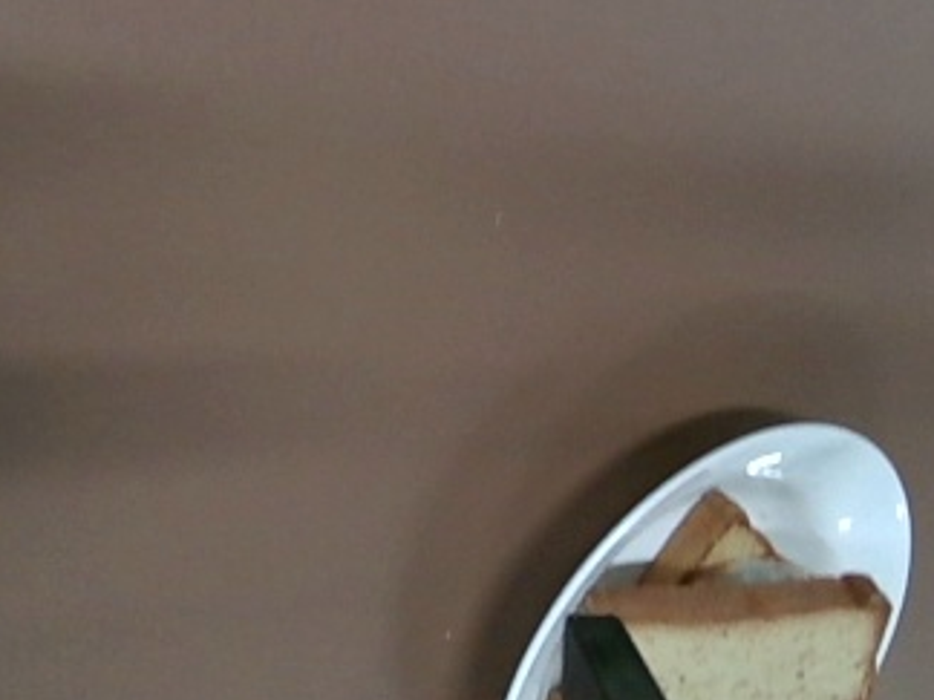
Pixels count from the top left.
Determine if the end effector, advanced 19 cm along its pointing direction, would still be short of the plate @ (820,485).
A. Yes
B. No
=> A
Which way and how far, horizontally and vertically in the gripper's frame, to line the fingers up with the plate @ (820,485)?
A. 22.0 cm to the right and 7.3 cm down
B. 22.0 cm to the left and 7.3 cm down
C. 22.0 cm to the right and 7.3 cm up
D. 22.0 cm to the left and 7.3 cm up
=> A
